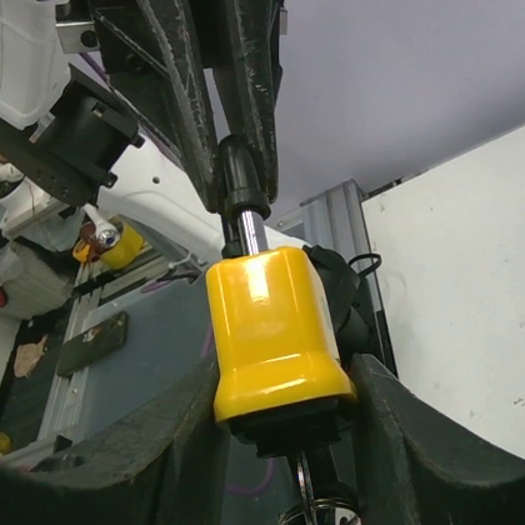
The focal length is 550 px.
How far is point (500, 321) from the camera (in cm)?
56.3
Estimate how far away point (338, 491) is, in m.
0.115
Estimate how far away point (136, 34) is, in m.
0.166
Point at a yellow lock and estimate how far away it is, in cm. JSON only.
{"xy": [274, 339], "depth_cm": 10.9}
